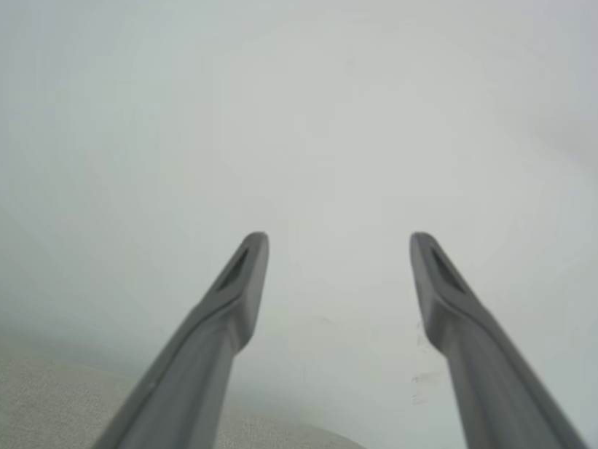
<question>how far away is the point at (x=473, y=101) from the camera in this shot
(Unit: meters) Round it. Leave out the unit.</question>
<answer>0.48</answer>
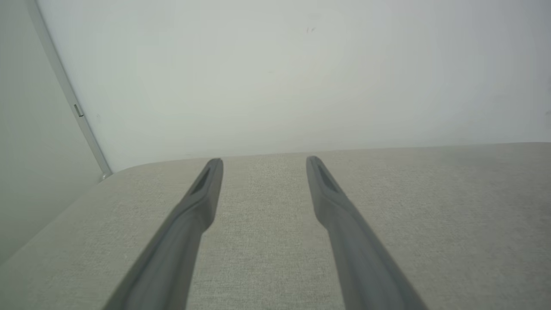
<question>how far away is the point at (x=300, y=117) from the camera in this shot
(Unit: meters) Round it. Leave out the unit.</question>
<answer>0.61</answer>
